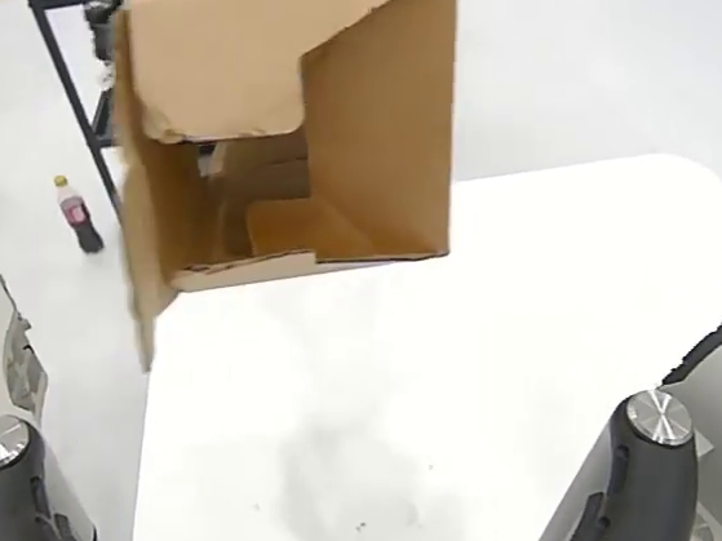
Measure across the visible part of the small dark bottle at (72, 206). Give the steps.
Physical span ≈ 24.4 cm
Edges: (56, 175), (96, 253)
Span in the image = √((96 - 56)² + (253 - 175)²) = 88 px
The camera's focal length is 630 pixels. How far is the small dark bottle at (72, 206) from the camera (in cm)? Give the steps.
Distance = focal length · physical span / span in the image = 630 · 24.4 / 88 = 174.7 cm
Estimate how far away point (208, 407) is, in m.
0.510
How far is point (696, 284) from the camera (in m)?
0.538
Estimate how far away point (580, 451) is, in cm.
44.6
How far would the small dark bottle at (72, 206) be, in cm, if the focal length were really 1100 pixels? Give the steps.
Distance = focal length · physical span / span in the image = 1100 · 24.4 / 88 = 305.0 cm
